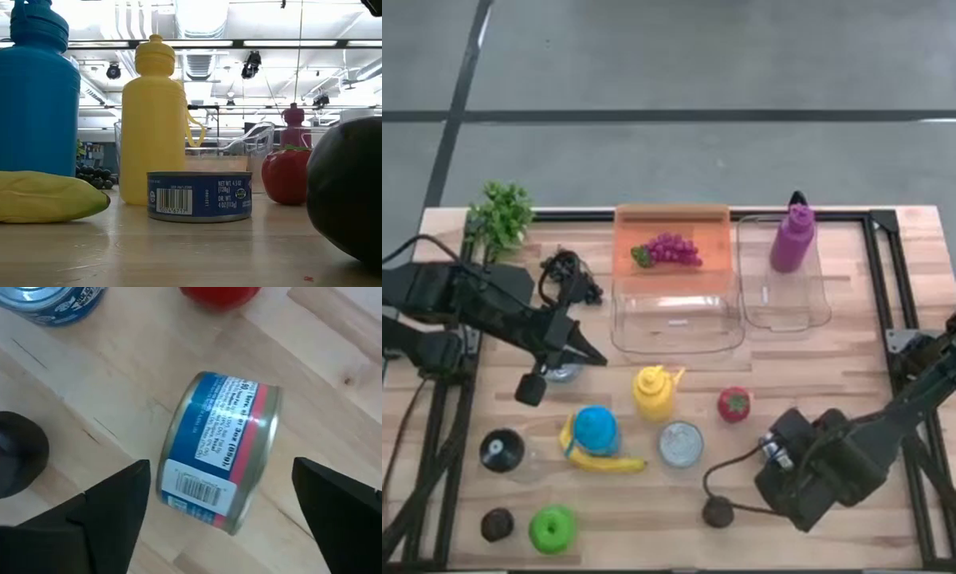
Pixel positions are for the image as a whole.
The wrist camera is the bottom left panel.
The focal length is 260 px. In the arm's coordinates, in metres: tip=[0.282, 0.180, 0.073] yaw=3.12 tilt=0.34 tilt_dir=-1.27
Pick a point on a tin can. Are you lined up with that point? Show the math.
Tin can: at (216, 449)
Spot straight below the gripper: (228, 472)
Offset right in the image: about -0.005 m
Offset up in the image: about 0.010 m
Image right, in the arm's axes = (cos(yaw), sin(yaw)) = (cos(3.12), sin(3.12)) = (-1.000, 0.022)
Image up, in the arm's axes = (-sin(yaw), cos(yaw)) = (-0.022, -1.000)
Move = offset right * image right + offset up * image up = -0.005 * (-1.000, 0.022) + 0.010 * (-0.022, -1.000) = (0.005, -0.010) m
Target = tip + move = (0.282, 0.180) + (0.005, -0.010) = (0.287, 0.170) m
Length of the move = sqrt(0.005^2 + (-0.010)^2) = 0.011 m
Lined up (within 0.02 m)? 0.011 < 0.02, so yes
